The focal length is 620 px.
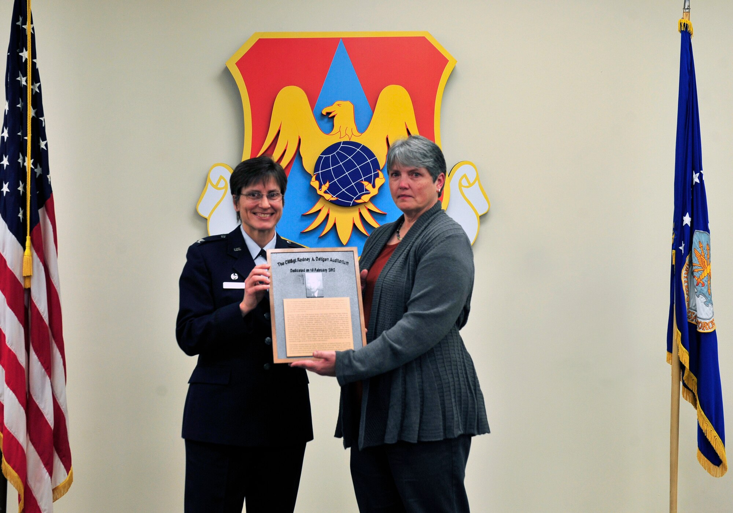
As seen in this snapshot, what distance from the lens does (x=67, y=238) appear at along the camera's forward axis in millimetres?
2701

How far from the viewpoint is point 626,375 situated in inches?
111

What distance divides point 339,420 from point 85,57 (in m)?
2.00

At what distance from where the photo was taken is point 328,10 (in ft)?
9.13

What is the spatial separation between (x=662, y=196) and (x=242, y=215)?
1997 millimetres

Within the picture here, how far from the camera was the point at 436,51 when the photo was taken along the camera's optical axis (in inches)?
109

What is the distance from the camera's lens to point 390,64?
2770 millimetres

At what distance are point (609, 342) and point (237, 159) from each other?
1.88 meters

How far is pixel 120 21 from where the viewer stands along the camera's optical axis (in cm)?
273

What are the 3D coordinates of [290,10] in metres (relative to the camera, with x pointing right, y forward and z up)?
(-0.34, 2.77, 1.10)

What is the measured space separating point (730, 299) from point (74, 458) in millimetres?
3021

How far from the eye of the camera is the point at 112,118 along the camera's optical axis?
271 centimetres

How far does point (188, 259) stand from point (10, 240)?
707 mm

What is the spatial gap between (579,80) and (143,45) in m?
1.98

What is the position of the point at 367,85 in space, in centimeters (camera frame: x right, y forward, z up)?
(0, 277, 76)

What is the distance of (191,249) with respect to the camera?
1.91 metres

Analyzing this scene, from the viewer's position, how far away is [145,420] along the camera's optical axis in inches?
106

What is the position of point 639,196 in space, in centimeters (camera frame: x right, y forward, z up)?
(126, 285, 28)
